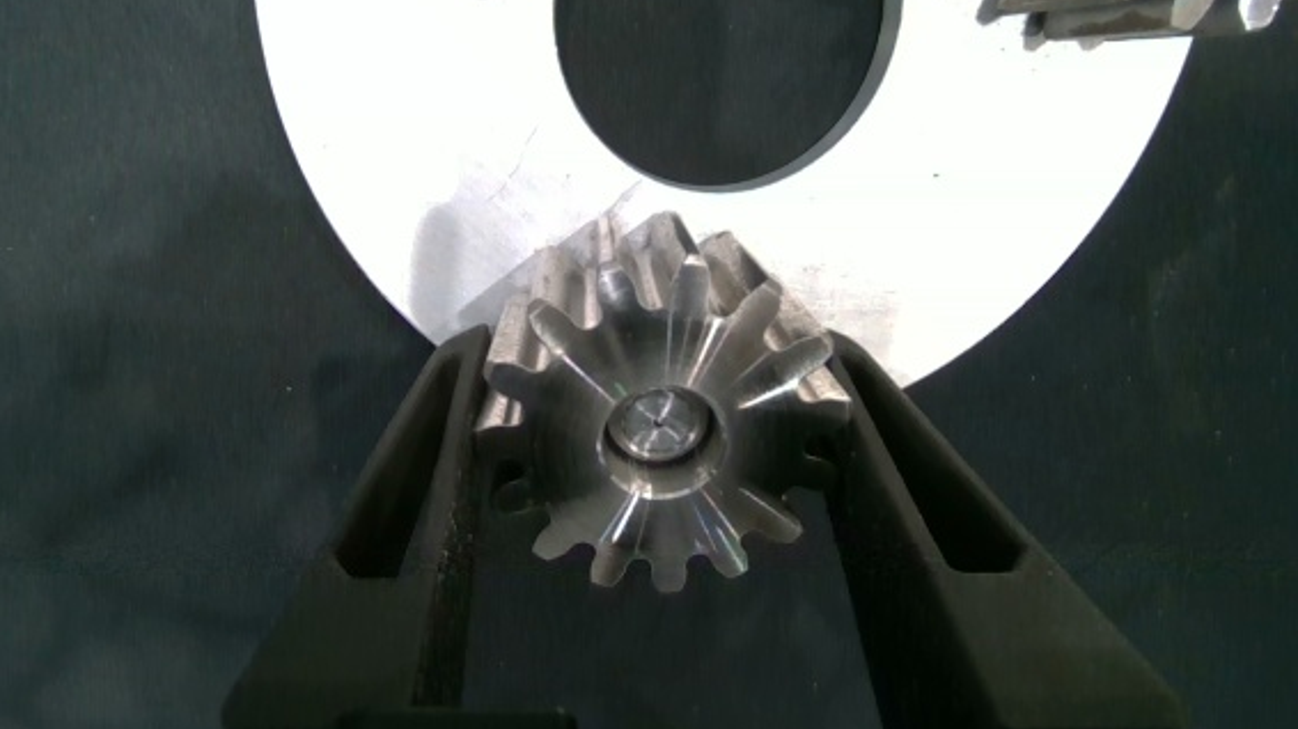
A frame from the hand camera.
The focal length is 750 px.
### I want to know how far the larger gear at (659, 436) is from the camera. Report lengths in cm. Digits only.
10.3

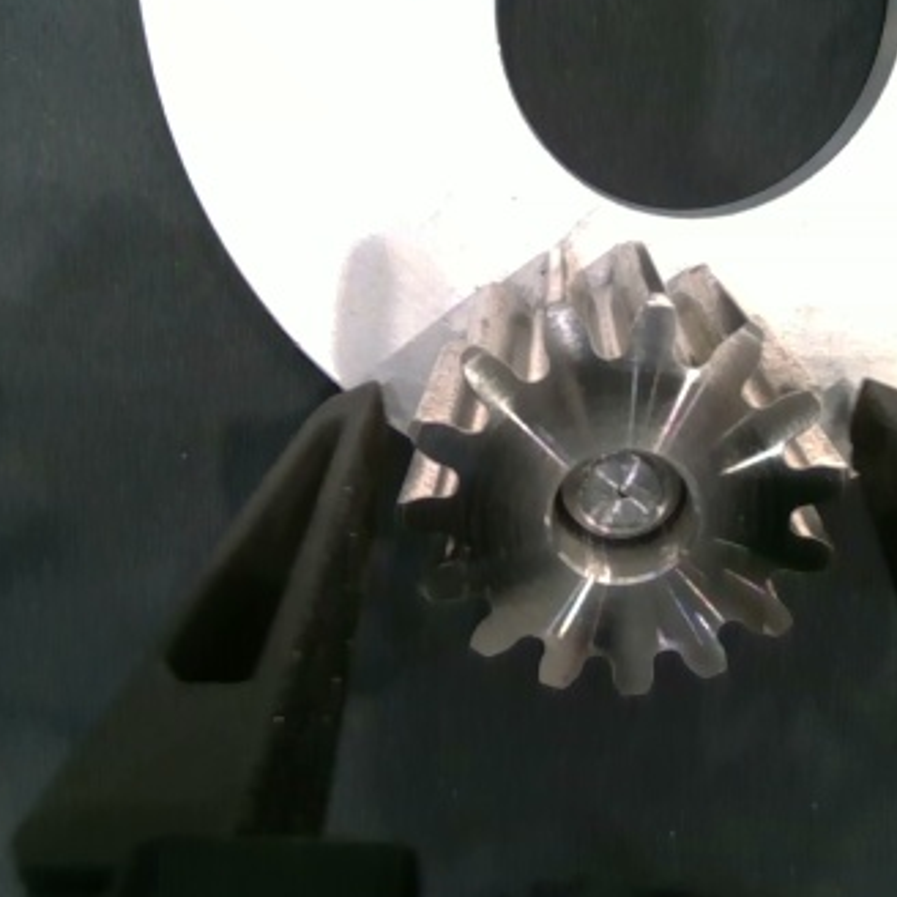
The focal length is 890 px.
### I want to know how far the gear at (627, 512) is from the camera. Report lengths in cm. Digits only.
10.7

